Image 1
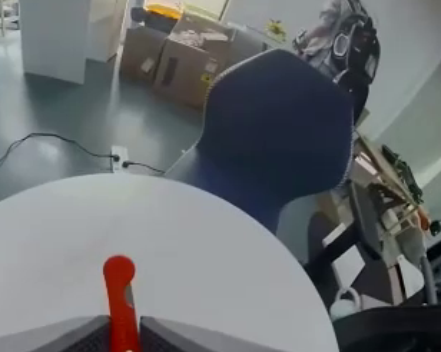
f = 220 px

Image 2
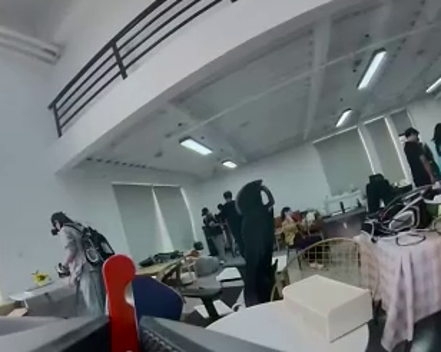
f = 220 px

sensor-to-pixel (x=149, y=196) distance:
498.6 cm
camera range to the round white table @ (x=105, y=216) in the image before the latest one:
20.0 cm
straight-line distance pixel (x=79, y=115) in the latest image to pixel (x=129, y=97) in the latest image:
125.7 cm
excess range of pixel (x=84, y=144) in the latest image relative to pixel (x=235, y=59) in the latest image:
35.3 cm
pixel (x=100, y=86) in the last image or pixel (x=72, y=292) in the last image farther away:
pixel (x=100, y=86) in the last image
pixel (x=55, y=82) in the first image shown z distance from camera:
135.5 cm
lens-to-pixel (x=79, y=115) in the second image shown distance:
286.0 cm
